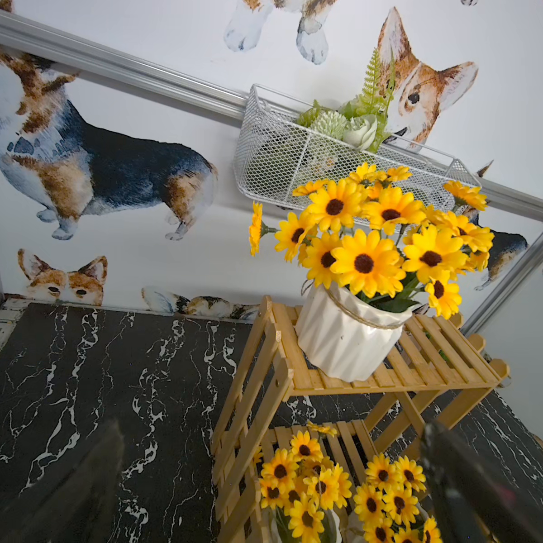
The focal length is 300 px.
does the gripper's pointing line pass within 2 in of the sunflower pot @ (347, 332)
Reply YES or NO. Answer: NO.
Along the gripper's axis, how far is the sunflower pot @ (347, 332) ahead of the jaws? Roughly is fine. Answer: 0.14 m.
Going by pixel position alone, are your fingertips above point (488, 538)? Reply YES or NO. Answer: YES.
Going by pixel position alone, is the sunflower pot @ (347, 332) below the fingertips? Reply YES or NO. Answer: NO.
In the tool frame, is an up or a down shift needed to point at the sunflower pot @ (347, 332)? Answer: Down.
